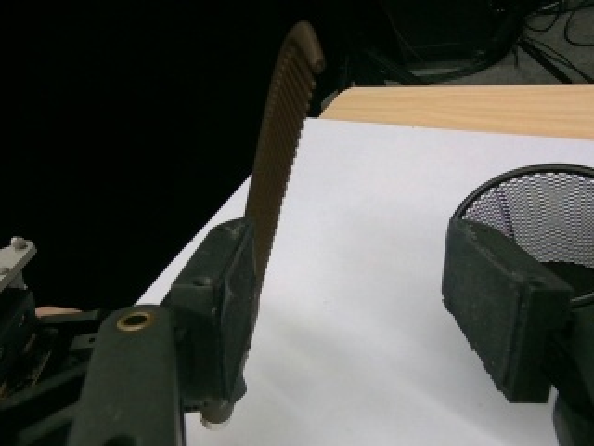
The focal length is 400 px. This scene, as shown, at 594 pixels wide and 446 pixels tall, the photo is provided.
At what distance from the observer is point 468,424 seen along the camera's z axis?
0.242 m

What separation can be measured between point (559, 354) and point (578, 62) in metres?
1.612

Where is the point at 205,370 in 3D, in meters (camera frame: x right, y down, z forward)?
(-0.016, 0.027, 0.073)

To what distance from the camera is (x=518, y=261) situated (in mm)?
74

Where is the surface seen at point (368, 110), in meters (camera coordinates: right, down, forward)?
(0.101, -0.158, 0.564)

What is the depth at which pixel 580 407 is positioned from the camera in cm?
6.1

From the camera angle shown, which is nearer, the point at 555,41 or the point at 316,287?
the point at 316,287

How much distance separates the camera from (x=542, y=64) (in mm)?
1365

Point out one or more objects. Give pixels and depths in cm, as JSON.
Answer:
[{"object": "cup", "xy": [561, 218], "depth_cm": 23.4}]

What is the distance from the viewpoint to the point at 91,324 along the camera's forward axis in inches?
8.64

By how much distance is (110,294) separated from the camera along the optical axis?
1233mm

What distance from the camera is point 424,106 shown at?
505mm

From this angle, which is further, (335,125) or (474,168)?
(335,125)

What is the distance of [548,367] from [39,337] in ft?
0.739

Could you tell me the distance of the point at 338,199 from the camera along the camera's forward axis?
17.41 inches

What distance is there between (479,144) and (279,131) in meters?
0.318

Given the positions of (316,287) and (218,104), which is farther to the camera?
(218,104)

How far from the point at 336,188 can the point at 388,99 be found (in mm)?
187
